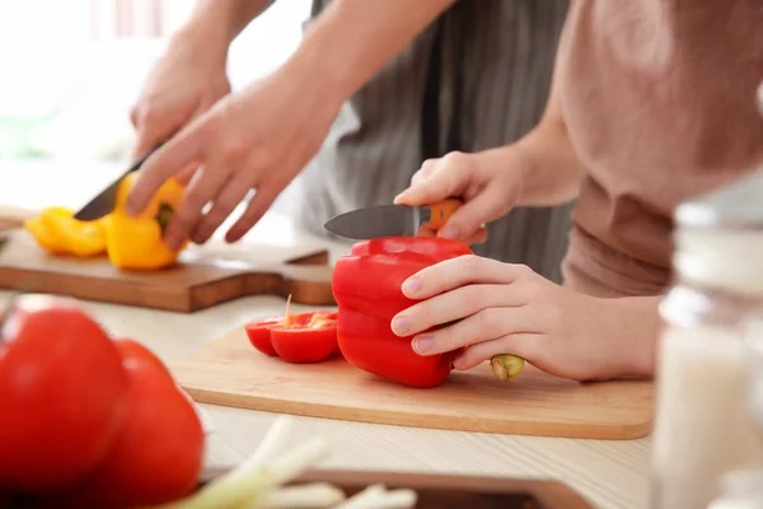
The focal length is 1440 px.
Input: the depth at the wooden cutting board at <415, 405>? Measure in centimeters.
Output: ~91.1 centimeters
Input: Say which is nearer to the lens: the yellow bell pepper at <143, 228> or the red bell pepper at <383, 303>.
Output: the red bell pepper
Input: Compute the depth of the knife at <392, 220> in camera coordinates. Measure in centimeters.
Output: ~104.2 centimeters
